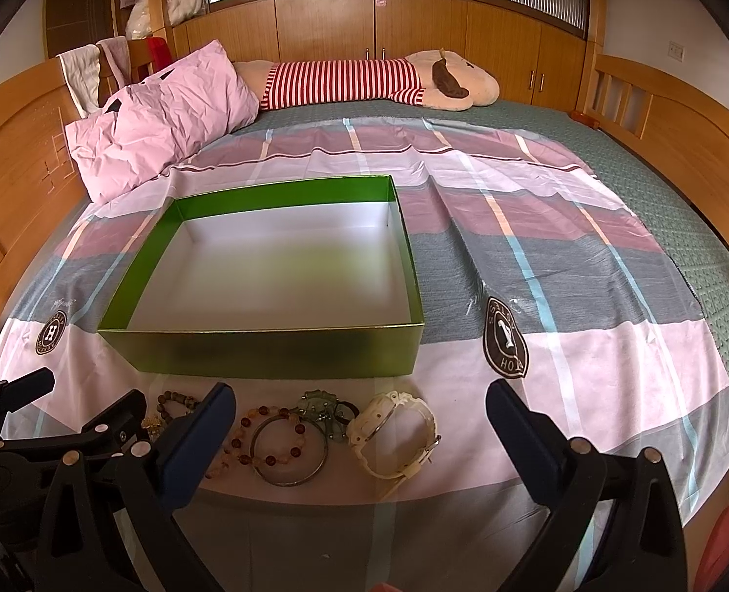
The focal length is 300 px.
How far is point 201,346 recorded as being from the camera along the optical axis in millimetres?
197

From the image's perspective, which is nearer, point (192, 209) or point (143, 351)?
point (143, 351)

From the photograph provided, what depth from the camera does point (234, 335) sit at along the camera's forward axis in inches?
7.35

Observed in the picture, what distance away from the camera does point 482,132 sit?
2.017ft

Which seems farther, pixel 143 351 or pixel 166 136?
pixel 166 136

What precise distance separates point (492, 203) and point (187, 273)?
43.8 centimetres

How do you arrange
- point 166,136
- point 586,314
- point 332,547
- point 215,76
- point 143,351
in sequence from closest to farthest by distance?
1. point 332,547
2. point 143,351
3. point 586,314
4. point 166,136
5. point 215,76

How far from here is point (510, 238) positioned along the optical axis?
0.36 m

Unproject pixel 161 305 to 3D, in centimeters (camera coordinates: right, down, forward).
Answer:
(-23.5, 1.0, 29.2)

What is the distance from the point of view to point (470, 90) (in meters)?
0.78

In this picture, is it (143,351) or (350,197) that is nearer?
(143,351)

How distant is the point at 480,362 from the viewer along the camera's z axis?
24.6 centimetres

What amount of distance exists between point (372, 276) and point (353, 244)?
2.22 inches

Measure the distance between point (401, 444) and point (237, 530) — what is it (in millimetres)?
142

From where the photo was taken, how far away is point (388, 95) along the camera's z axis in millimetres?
852

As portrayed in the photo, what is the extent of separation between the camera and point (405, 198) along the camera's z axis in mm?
418

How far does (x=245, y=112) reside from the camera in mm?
682

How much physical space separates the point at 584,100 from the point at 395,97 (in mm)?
1075

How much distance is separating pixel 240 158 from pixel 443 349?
56.4 cm

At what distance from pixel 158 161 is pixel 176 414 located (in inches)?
24.43

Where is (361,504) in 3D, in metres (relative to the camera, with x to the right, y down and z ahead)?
(-0.002, 0.145, 0.173)

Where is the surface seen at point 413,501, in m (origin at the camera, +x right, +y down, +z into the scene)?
(0.035, 0.144, 0.174)

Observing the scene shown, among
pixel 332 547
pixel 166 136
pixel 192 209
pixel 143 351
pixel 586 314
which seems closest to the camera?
pixel 332 547
